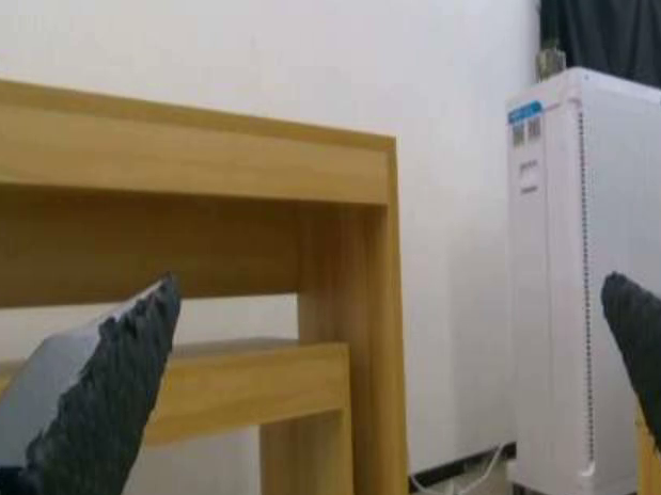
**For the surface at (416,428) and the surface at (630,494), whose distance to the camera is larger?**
The surface at (416,428).

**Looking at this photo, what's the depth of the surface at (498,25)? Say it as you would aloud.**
Two hundred twenty-nine centimetres.

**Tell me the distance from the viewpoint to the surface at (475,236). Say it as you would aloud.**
Two hundred fifteen centimetres.

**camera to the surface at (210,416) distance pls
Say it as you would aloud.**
Eighty-four centimetres.

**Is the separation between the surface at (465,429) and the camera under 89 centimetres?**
No.

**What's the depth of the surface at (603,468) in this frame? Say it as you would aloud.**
One hundred forty-four centimetres.

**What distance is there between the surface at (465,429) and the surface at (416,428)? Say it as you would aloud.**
Twenty-six centimetres.

